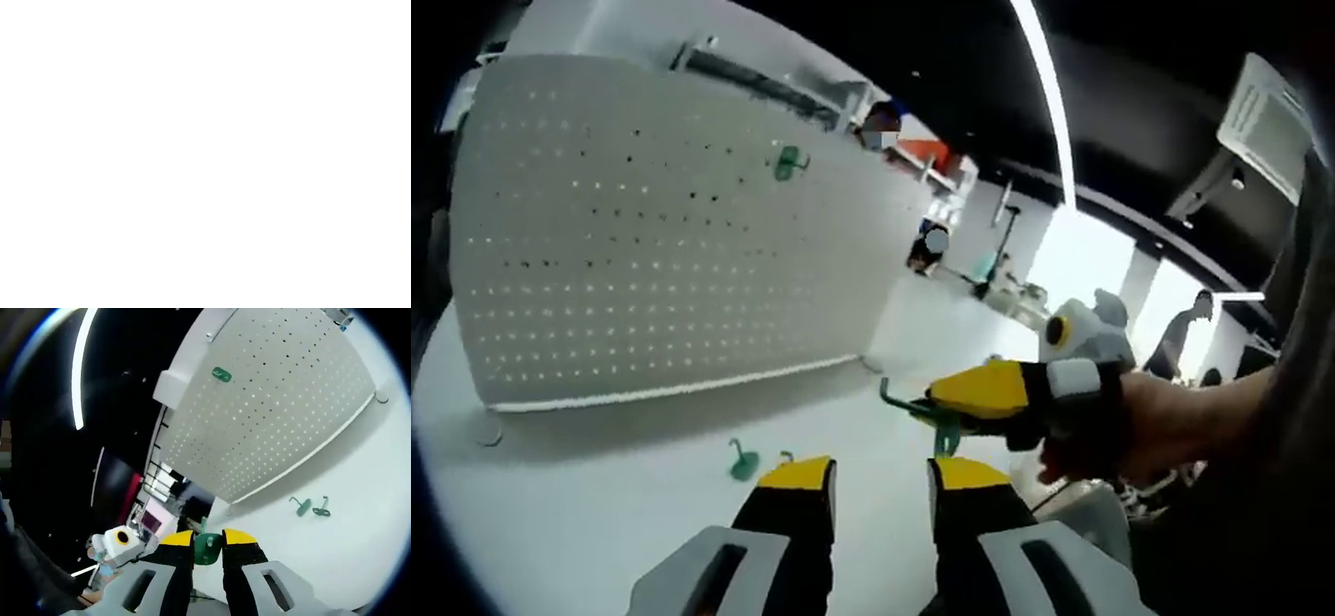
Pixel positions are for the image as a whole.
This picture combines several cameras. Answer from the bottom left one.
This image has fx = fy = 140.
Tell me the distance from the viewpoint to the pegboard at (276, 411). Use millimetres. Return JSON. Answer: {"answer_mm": 266}
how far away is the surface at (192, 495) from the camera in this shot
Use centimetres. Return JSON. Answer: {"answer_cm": 280.5}
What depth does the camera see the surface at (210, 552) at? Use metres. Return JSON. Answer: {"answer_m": 0.093}
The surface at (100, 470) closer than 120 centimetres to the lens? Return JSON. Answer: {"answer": true}
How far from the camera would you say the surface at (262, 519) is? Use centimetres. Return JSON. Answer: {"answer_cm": 34.9}
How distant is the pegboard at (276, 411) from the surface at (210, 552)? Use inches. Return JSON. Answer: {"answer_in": 12.0}
